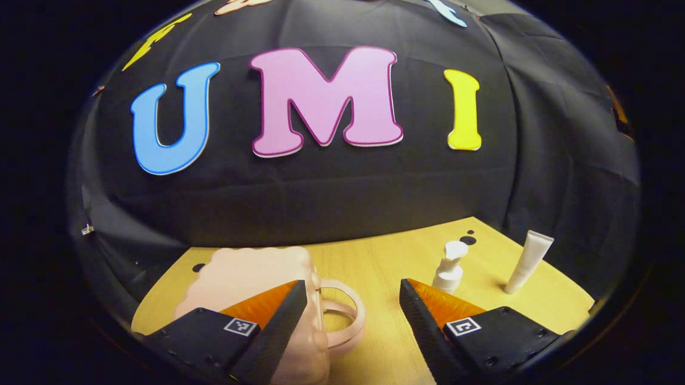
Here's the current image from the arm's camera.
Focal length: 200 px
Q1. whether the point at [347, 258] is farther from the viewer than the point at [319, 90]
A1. Yes

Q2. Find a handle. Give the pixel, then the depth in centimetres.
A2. [345, 320], 29.3 centimeters

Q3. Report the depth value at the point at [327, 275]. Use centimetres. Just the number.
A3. 43.7

